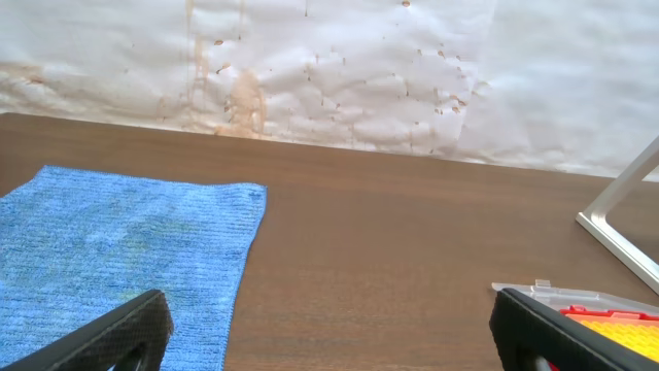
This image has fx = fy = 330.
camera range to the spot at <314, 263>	35.3cm
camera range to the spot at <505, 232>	44.6cm
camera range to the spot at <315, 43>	54.4cm
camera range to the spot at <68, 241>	33.3cm
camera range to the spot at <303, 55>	55.3cm
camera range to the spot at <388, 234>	41.2cm
